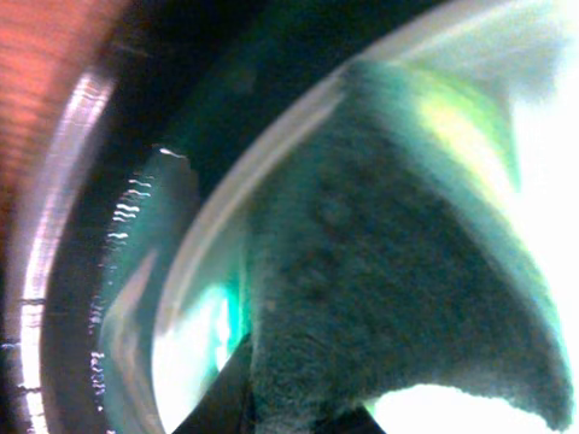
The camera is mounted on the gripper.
* **3D distance between the spot at pixel (x=45, y=338) and the spot at pixel (x=107, y=157):** 0.06 metres
* **distance from camera to the spot at pixel (x=214, y=70):** 0.08 metres
* **the spot at pixel (x=45, y=338) camera range:** 0.10 metres
